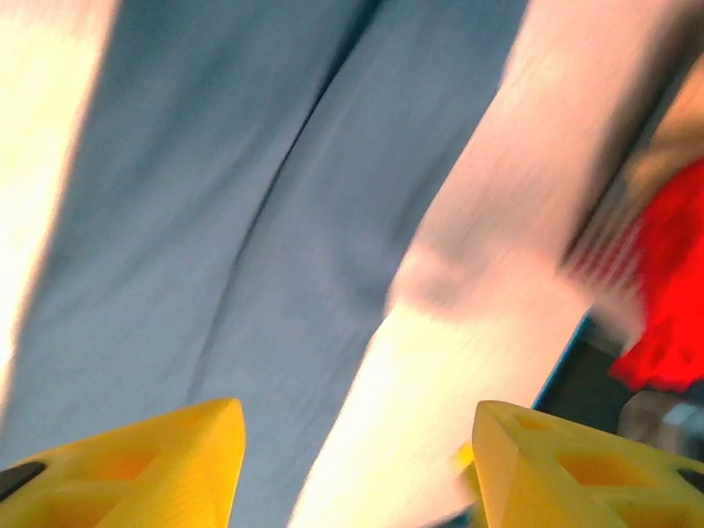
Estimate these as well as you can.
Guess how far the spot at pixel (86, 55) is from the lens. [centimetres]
14.5 centimetres
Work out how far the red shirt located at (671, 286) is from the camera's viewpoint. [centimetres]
37.3 centimetres
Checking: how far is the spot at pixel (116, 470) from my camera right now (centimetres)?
7.1 centimetres
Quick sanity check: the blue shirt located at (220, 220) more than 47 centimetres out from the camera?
no
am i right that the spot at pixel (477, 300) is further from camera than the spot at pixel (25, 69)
yes
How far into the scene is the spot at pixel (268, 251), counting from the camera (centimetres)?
22.5 centimetres
